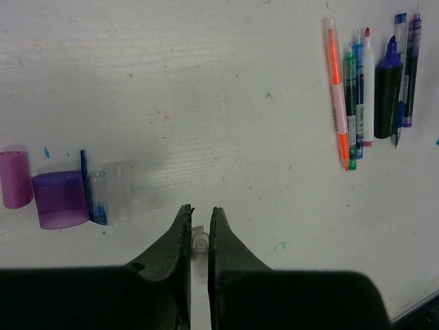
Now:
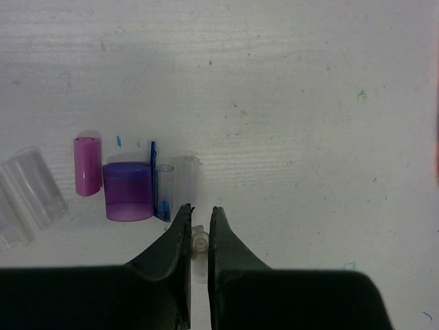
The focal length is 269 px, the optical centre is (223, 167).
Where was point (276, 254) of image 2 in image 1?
hidden
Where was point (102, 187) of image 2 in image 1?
[33, 198]
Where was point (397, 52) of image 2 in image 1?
[292, 60]
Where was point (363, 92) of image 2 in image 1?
[269, 94]
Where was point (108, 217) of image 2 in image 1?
[41, 227]
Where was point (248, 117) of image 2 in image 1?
[171, 121]
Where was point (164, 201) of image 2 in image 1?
[100, 205]
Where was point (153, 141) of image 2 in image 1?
[82, 150]
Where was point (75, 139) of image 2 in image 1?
[0, 154]
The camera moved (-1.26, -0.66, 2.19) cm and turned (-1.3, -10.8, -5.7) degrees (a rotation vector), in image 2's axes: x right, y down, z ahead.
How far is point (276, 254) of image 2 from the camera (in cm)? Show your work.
Same point in image 1: hidden, so can't triangulate
Estimated depth ≈ 20.7 cm
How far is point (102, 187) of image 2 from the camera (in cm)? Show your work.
Same point in image 1: (33, 198)
Lens distortion: small
Without the rotation = (33, 198) rotated by (1.3, 10.8, 5.7) degrees = (99, 174)
Parallax in y = 174 − 187 = -13 px
Pixels from centre = 174 − 167 = 7 px
Depth = (focal length × move down − pixels from centre × move ahead) ÷ parallax = (269 × (-0.66) − 7 × 2.19) ÷ (-13) = (-177.54 − 15.33) ÷ (-13) = -192.87 ÷ (-13) = 14.8 cm
